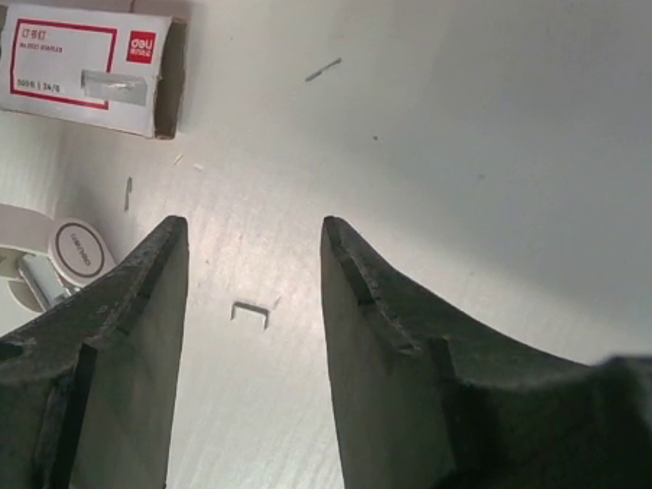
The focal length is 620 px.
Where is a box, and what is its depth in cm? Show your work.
Location: (78, 65)
Edge pixels: (27, 112), (41, 5)
Size in the image = sqrt((41 - 27)**2 + (112 - 5)**2) = 108 px
Physical size ~ 3.7 cm
Distance = focal length * physical size / size in the image = 620 * 3.7 / 108 = 21.2 cm
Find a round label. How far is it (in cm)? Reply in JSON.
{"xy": [78, 246], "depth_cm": 21.7}
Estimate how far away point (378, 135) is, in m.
0.181
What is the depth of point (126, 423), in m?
0.076
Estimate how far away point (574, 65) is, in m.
0.158
